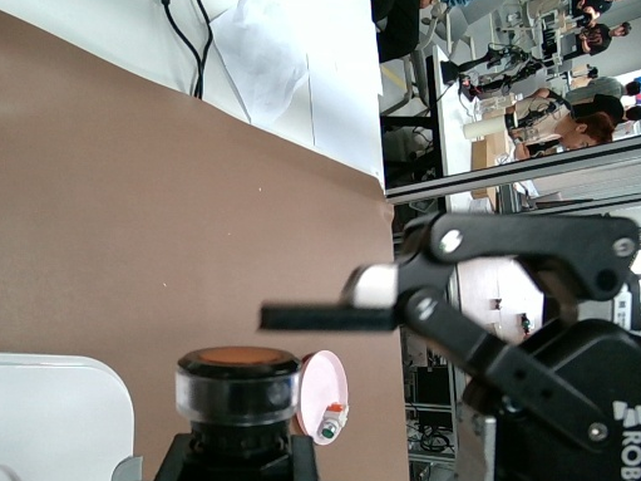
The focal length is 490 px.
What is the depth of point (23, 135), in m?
0.515
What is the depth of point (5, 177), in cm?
49.8
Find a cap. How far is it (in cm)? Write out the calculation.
Pixel: (236, 361)
Edges: (176, 386), (297, 386)
Apparent size = 297 - 176 = 121 px
Actual size ≈ 3.3 cm
Distance = focal length · actual size / apparent size = 490 · 3.3 / 121 = 13.4 cm
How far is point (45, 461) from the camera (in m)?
0.358
